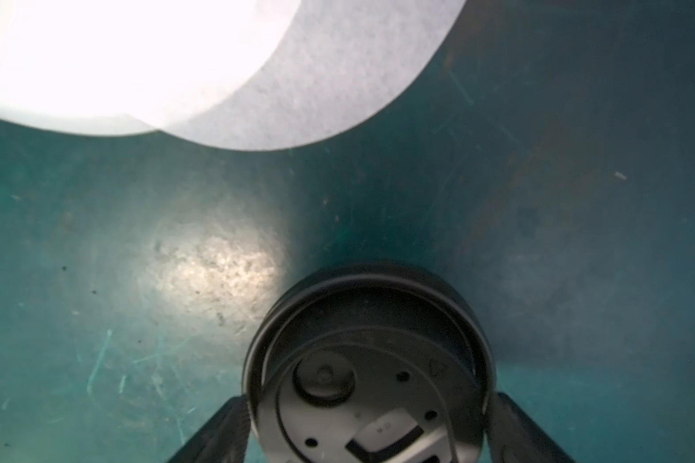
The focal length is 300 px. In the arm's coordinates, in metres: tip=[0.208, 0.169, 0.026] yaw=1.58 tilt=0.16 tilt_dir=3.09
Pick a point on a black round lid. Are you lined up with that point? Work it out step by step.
Black round lid: pixel (370, 393)
Spot straight below the gripper: (361, 423)
Gap right in the image ≈ 0.002 m
Gap up in the image ≈ 0.012 m
Image right, in the arm's axes = (cos(yaw), sin(yaw)) = (cos(1.58), sin(1.58)) = (-0.009, 1.000)
Image up, in the arm's axes = (-sin(yaw), cos(yaw)) = (-1.000, -0.009)
Move = gap right · image right + gap up · image up = 0.002 · (-0.009, 1.000) + 0.012 · (-1.000, -0.009) = (-0.012, 0.002) m
Goal = tip + move = (0.208, 0.169) + (-0.012, 0.002) = (0.196, 0.171) m
Length of the move = √((-0.012)² + 0.002²) = 0.012 m
Lined up (within 0.02 m)? 0.012 < 0.02, so yes
